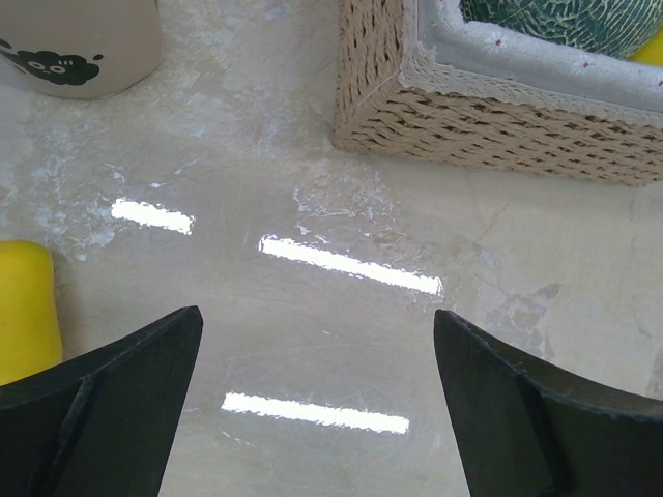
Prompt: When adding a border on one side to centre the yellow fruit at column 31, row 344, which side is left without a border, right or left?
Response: right

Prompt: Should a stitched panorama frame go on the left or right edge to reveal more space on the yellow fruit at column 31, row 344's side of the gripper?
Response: left

